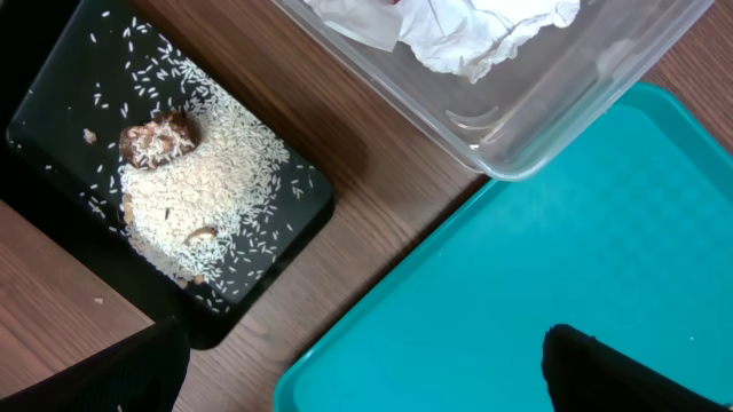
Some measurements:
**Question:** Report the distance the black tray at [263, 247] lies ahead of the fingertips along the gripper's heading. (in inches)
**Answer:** Approximately 7.9 inches.

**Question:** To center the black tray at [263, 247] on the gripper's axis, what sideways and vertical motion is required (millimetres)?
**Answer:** Left by 89 millimetres and down by 100 millimetres.

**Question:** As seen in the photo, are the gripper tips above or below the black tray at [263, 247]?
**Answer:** Below.

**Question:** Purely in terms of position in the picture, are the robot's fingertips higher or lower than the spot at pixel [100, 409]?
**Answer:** Higher.

